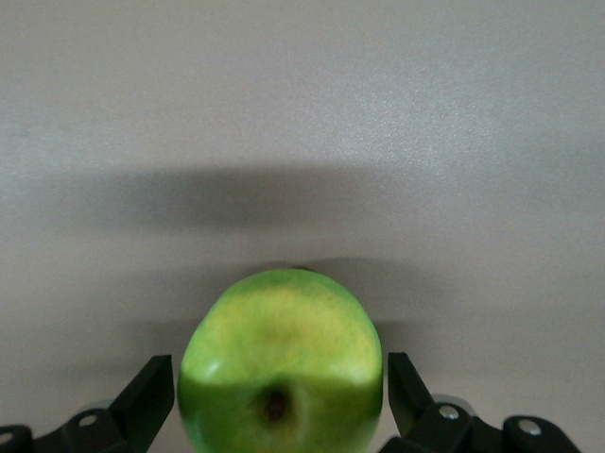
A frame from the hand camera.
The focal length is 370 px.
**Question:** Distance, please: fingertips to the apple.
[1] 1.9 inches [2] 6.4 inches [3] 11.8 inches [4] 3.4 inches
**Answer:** 1

